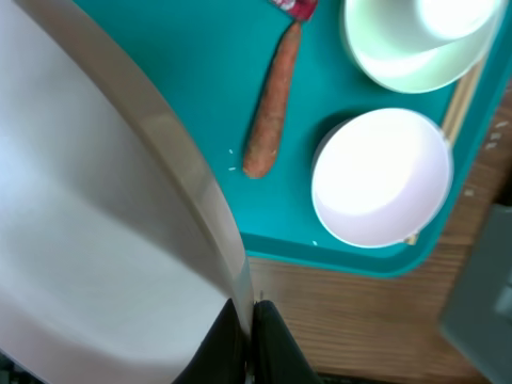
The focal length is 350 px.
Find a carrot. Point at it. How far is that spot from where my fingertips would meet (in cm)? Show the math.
Where the fingertips would meet: at (246, 315), depth ≈ 9.5 cm
Carrot: at (267, 129), depth ≈ 28.3 cm
Forward = object depth - fingertip depth = 28.3 - 9.5 = 18.8 cm
Right of the fingertips ≈ 1.5 cm
Down from the fingertips ≈ -8.5 cm
Total distance = sqrt(forward^2 + right^2 + down^2) = sqrt(18.8^2 + 1.5^2 + (-8.5)^2) = 20.7 cm
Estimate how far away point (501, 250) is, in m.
0.343
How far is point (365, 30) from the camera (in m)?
0.250
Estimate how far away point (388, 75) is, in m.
0.262
